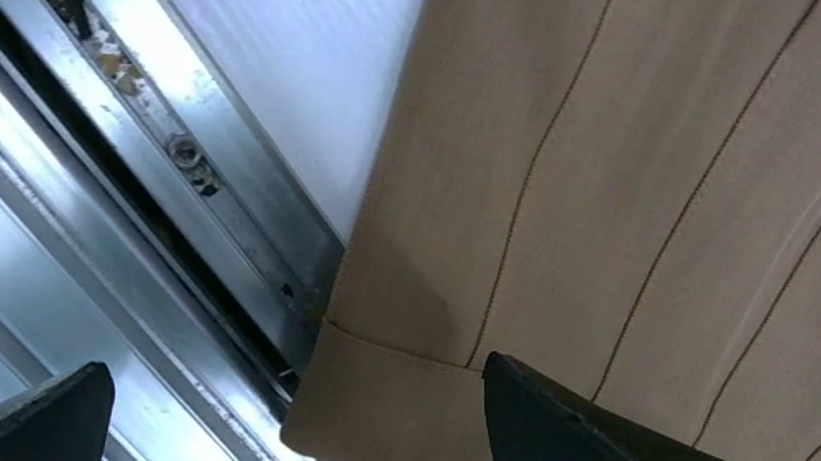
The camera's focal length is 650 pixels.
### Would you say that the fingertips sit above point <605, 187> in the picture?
no

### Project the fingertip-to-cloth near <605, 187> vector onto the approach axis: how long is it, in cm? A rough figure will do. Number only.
5

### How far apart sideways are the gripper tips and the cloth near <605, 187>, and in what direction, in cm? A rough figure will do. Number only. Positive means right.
8

